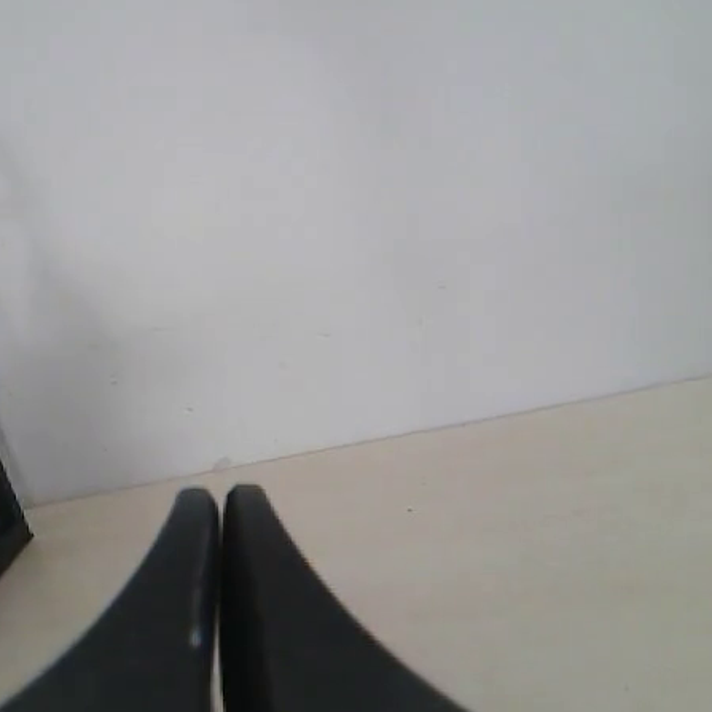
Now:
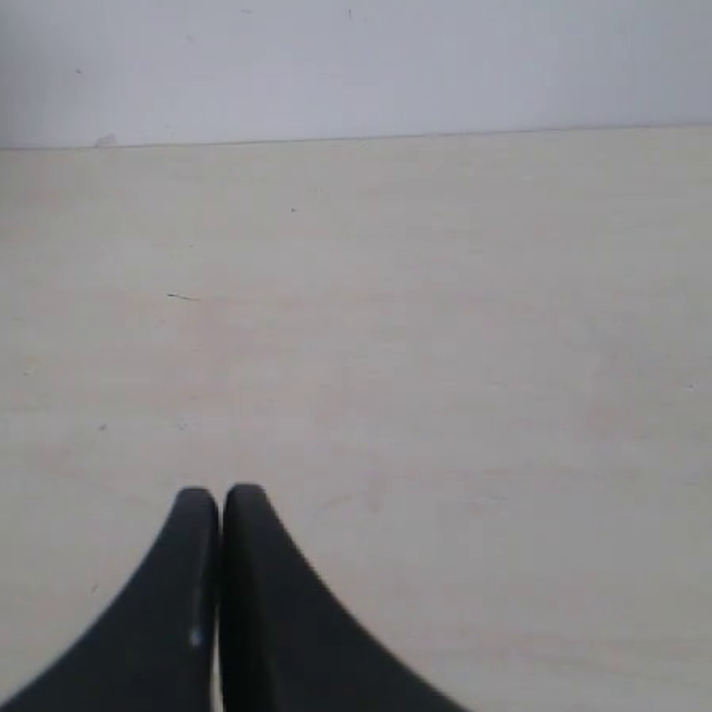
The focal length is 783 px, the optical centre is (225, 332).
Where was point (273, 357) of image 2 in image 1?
hidden
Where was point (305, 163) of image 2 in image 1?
[411, 455]
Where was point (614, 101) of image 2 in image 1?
[704, 345]
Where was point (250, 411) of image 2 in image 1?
out of view
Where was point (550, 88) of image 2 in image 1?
[634, 345]
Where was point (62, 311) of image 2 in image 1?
hidden
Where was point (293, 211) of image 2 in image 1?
[409, 508]
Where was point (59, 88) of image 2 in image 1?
[175, 425]
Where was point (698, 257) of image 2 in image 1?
out of view
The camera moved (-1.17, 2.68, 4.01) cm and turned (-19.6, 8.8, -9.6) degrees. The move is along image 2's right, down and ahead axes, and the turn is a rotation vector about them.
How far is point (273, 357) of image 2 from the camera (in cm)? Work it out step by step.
Same point in image 1: hidden, so can't triangulate
Depth by eye ≈ 43.2 cm
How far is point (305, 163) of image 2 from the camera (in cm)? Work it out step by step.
Same point in image 1: (411, 455)
Lens distortion: small
Corrected for the turn = (411, 455) rotated by (19.6, -8.8, 9.6) degrees = (287, 204)
Parallax in y = 204 − 163 = 41 px
Pixels from centre = 204 − 332 = -128 px
Depth = (focal length × move down − pixels from centre × move ahead) ÷ parallax = (783 × 2.68 − (-128) × 4.01) ÷ 41 = (2098.44 − (-513.28)) ÷ 41 = 2611.72 ÷ 41 = 63.7 cm
